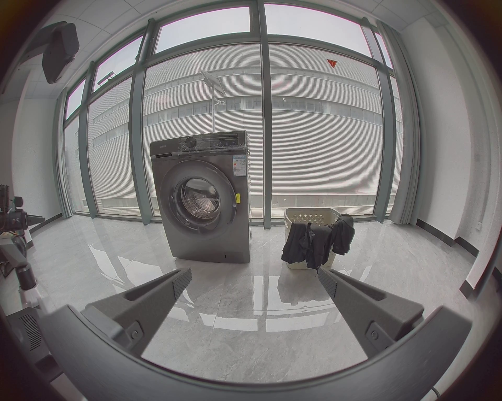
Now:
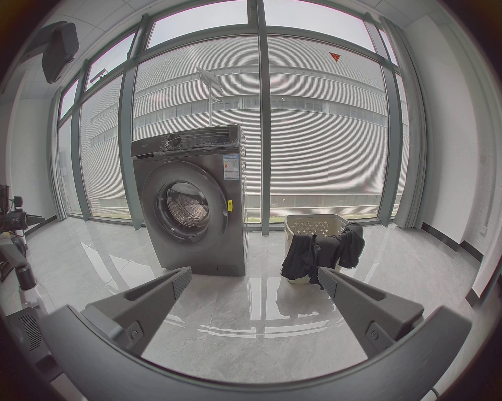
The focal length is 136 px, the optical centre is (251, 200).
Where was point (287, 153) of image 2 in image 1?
[288, 152]
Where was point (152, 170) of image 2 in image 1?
[169, 168]
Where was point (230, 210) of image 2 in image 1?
[238, 202]
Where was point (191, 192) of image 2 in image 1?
[202, 188]
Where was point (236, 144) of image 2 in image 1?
[243, 146]
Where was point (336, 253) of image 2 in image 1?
[329, 240]
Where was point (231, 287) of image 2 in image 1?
[237, 272]
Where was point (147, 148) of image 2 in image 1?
[165, 148]
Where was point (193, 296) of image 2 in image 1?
[203, 280]
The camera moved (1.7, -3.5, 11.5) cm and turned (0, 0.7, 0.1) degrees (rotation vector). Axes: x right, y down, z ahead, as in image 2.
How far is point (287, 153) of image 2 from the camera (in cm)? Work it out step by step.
In image 1: (288, 152)
Lens distortion: small
Without the rotation = (288, 152) rotated by (0, -0.7, -0.1) degrees = (286, 152)
Shift in x = 286 - 287 = -1 px, too small to triangulate
Depth by eye ≈ 116.7 cm
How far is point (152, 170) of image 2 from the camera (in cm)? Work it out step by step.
In image 1: (169, 168)
Lens distortion: too large to triangulate
Depth by eye ≈ 57.6 cm
